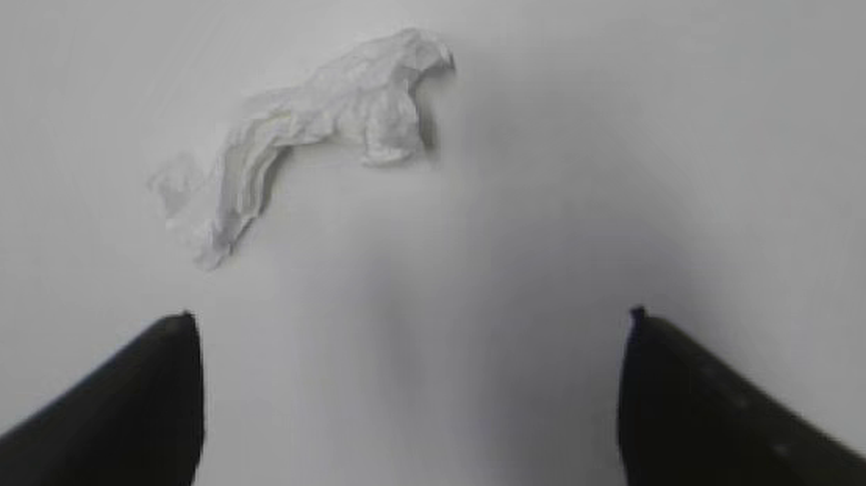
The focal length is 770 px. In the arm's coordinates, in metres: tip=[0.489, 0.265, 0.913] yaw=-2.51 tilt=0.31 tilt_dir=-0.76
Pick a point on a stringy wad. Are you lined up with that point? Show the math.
Stringy wad: at (305, 139)
Spot straight below the gripper: (422, 238)
Offset right in the image: about -0.038 m
Offset up in the image: about 0.033 m
Image right, in the arm's axes = (cos(yaw), sin(yaw)) = (cos(-2.51), sin(-2.51)) = (-0.807, -0.590)
Image up, in the arm's axes = (-sin(yaw), cos(yaw)) = (0.590, -0.807)
Move = offset right * image right + offset up * image up = -0.038 * (-0.807, -0.590) + 0.033 * (0.590, -0.807) = (0.050, -0.004) m
New position = tip + move = (0.489, 0.265) + (0.050, -0.004) = (0.539, 0.261) m
Distance to move = sqrt(0.050^2 + (-0.004)^2) = 0.050 m
Lined up (within 0.02 m)? 0.050 >= 0.02, so no
